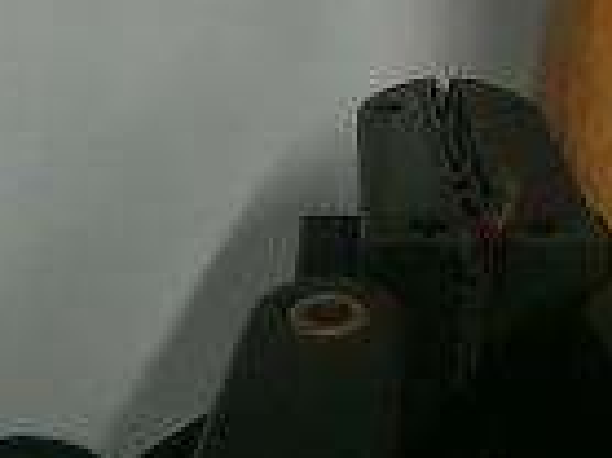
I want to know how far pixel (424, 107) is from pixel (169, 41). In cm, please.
4.0
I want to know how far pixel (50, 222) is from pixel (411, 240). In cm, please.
5.2
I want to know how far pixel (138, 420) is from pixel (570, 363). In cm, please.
5.0
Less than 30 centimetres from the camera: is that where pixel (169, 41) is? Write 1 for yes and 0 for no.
1
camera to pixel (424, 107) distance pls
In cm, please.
10.1
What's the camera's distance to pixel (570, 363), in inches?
3.2
